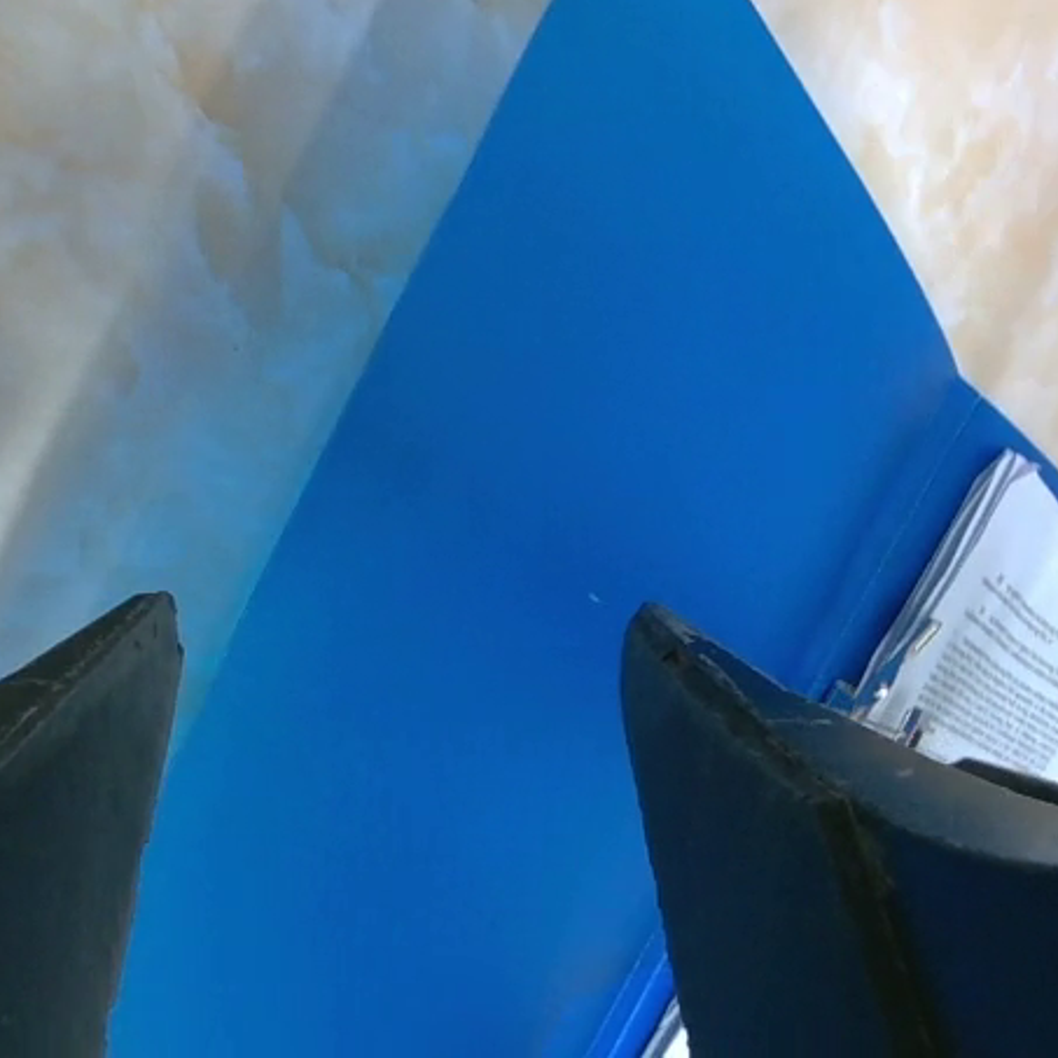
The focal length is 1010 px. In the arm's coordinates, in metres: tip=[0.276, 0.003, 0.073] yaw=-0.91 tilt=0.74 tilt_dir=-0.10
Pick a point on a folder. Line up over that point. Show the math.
Folder: pixel (552, 638)
Where the gripper would land: (226, 506)
Gap right in the image: about 0.088 m
Gap up in the image: about -0.055 m
Image right, in the arm's axes = (cos(yaw), sin(yaw)) = (cos(-0.91), sin(-0.91)) = (0.614, -0.790)
Image up, in the arm's axes = (-sin(yaw), cos(yaw)) = (0.790, 0.614)
Move = gap right * image right + gap up * image up = 0.088 * (0.614, -0.790) + (-0.055) * (0.790, 0.614) = (0.011, -0.103) m
New position = tip + move = (0.276, 0.003) + (0.011, -0.103) = (0.287, -0.100) m
Length of the move = sqrt(0.011^2 + (-0.103)^2) = 0.104 m
Lined up already (within 0.02 m)? 0.104 >= 0.02, so no
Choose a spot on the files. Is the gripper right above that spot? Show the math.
Files: pixel (1031, 638)
Where the gripper would land: (226, 506)
Gap right in the image: about 0.349 m
Gap up in the image: about -0.127 m
Image right, in the arm's axes = (cos(yaw), sin(yaw)) = (cos(-0.91), sin(-0.91)) = (0.614, -0.790)
Image up, in the arm's axes = (-sin(yaw), cos(yaw)) = (0.790, 0.614)
Move = gap right * image right + gap up * image up = 0.349 * (0.614, -0.790) + (-0.127) * (0.790, 0.614) = (0.114, -0.354) m
New position = tip + move = (0.276, 0.003) + (0.114, -0.354) = (0.390, -0.351) m
Length of the move = sqrt(0.114^2 + (-0.354)^2) = 0.372 m
Lined up (within 0.02 m)? 0.372 >= 0.02, so no
